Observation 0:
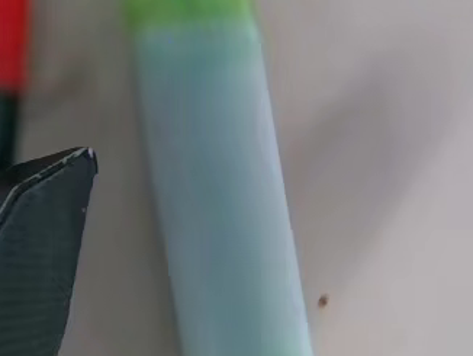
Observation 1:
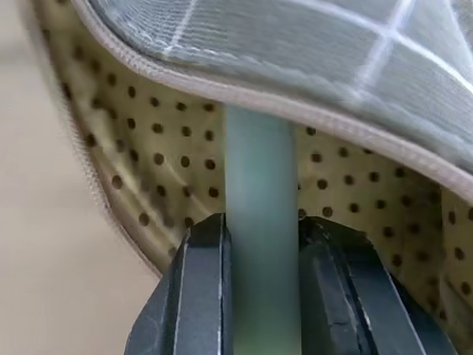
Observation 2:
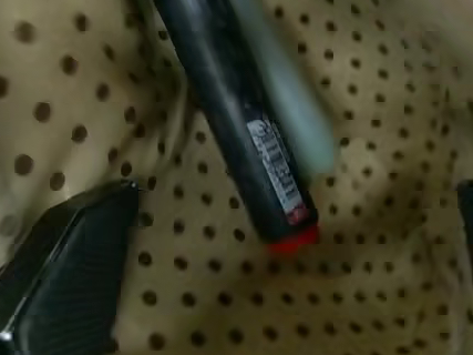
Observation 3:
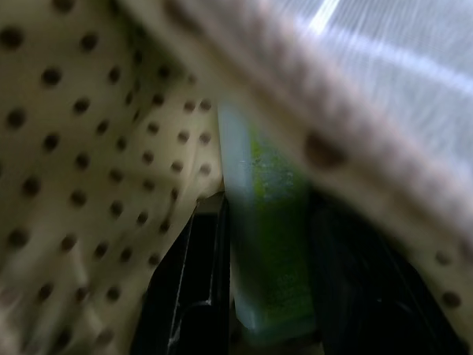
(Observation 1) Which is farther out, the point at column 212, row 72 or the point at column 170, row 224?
Probably the point at column 170, row 224.
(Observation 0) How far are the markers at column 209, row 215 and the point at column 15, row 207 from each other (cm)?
Looks like 4.4 centimeters.
